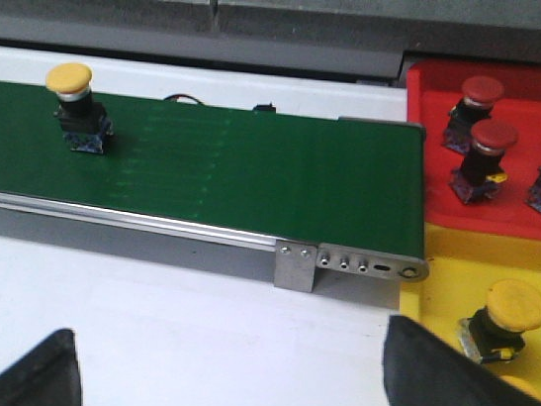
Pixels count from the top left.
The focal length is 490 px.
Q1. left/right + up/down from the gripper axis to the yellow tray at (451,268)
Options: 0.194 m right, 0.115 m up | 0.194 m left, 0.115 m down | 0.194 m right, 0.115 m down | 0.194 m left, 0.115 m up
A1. 0.194 m right, 0.115 m down

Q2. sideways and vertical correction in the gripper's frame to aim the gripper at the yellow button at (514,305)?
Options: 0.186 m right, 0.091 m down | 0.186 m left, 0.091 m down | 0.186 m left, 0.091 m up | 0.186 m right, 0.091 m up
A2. 0.186 m right, 0.091 m down

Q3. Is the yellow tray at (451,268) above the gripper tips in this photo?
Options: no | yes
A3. yes

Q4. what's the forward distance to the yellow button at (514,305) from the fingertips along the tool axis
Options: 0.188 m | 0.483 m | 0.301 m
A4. 0.188 m

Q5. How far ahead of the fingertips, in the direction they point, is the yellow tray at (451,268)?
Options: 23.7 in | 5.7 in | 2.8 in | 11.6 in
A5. 11.6 in

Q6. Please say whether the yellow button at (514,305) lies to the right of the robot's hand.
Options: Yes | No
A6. Yes

